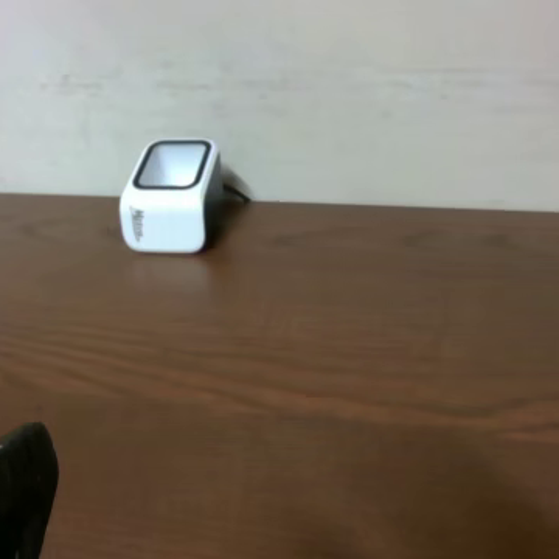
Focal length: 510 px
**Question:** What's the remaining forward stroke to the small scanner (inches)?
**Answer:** 15.9 inches.

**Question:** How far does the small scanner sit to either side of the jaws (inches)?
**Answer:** 5.0 inches to the left.

